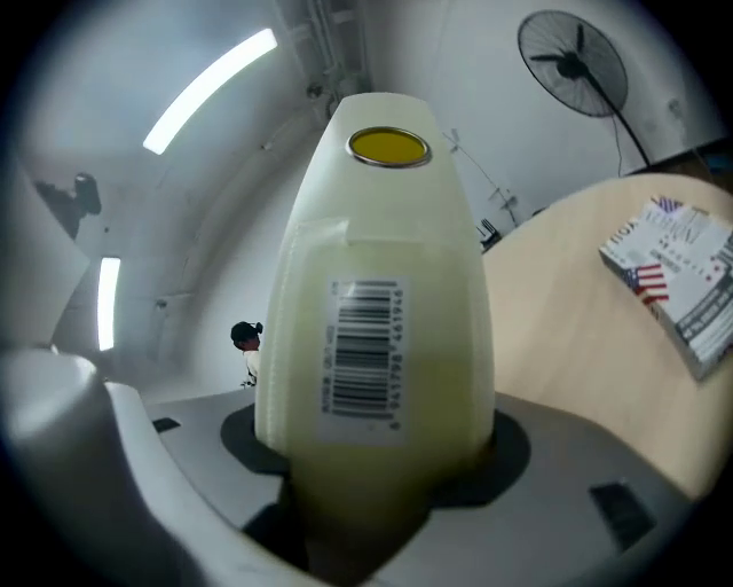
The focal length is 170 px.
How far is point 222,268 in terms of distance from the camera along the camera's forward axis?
2029 millimetres

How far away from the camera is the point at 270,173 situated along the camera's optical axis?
1.872 meters

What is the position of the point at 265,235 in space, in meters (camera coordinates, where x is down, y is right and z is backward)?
(-0.746, -1.311, -1.954)

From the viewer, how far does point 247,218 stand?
194.3 cm

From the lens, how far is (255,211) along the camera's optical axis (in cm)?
192.8

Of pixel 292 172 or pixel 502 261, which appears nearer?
pixel 502 261

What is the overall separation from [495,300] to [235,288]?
8.934 ft

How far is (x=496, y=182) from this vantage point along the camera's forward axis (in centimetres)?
173.0

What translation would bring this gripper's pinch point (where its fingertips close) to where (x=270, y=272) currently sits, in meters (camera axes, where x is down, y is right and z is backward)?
(-0.327, -1.211, -1.885)

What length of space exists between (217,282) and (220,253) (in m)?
0.420

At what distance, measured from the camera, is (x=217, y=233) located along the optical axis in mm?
1847

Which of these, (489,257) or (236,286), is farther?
(236,286)

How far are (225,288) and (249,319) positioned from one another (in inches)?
23.50

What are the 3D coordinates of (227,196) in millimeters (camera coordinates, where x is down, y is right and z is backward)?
(-1201, -1733, -1614)

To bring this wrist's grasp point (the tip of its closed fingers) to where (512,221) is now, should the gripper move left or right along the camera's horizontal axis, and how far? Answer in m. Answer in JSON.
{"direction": "right", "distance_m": 1.887}

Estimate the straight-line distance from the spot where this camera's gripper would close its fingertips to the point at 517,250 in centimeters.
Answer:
68.8

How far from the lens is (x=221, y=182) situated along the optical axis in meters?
1.441

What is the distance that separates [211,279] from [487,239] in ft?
12.460

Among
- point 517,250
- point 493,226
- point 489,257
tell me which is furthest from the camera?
point 493,226

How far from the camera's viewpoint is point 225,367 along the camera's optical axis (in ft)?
7.163

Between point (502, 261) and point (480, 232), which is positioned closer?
point (502, 261)

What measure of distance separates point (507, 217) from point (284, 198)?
2873mm

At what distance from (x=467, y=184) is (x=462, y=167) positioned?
0.234 meters

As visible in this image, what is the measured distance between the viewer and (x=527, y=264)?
399 mm

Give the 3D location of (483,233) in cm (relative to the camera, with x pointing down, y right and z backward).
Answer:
(-76.0, 144.4, -186.4)

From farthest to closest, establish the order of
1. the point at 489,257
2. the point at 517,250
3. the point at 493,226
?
the point at 493,226, the point at 489,257, the point at 517,250
